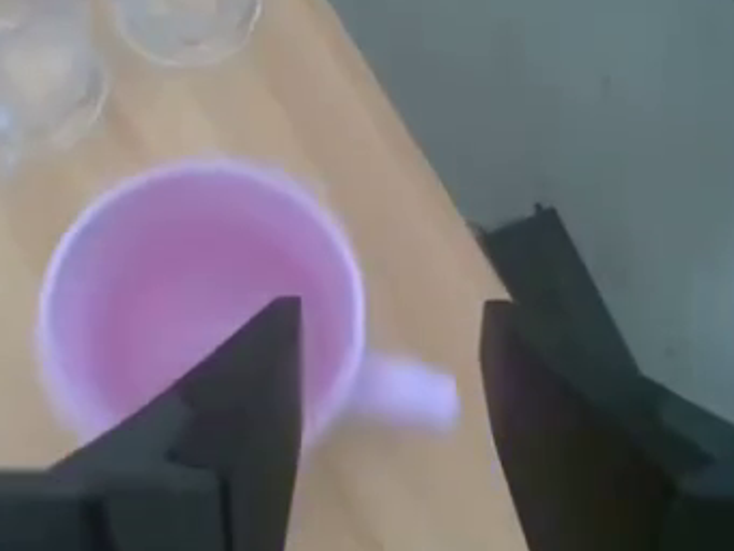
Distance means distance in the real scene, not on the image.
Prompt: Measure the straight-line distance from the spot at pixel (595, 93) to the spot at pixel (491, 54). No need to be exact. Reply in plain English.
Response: The spot at pixel (595, 93) and the spot at pixel (491, 54) sit about 9 inches from each other.

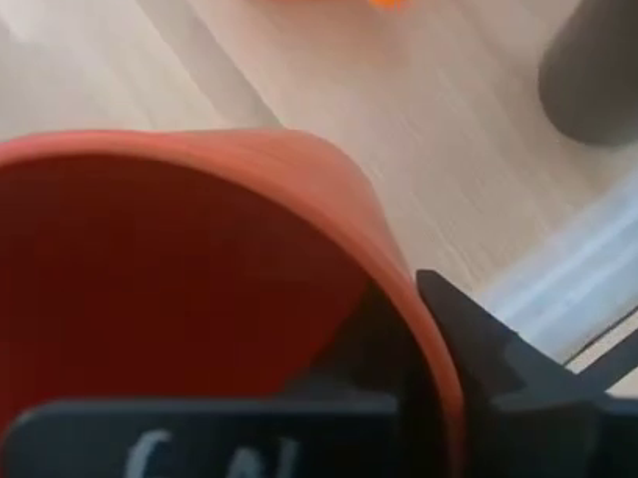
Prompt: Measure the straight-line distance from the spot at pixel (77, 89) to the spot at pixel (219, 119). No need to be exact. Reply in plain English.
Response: The spot at pixel (77, 89) and the spot at pixel (219, 119) sit about 5 inches from each other.

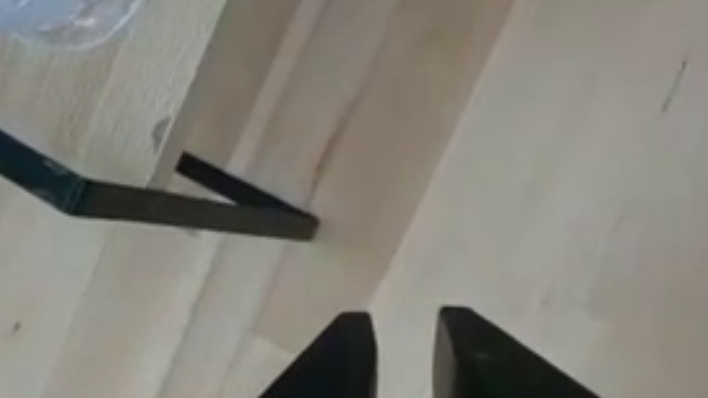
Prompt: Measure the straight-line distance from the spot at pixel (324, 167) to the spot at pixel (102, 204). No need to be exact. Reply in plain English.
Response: The spot at pixel (324, 167) and the spot at pixel (102, 204) sit about 6 inches from each other.

